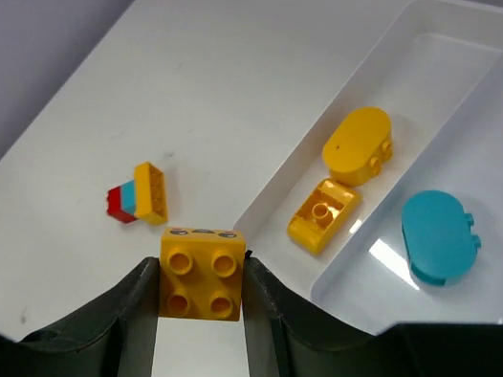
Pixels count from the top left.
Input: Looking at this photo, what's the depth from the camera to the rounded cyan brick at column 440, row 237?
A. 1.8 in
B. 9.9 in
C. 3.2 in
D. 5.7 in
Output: B.
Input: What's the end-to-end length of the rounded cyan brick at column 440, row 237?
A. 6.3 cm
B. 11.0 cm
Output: A.
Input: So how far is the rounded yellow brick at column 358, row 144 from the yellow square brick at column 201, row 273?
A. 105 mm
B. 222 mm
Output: B.
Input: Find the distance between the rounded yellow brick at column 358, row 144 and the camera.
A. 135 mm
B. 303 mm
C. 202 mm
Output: B.
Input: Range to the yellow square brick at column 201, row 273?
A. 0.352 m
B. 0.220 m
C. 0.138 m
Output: C.
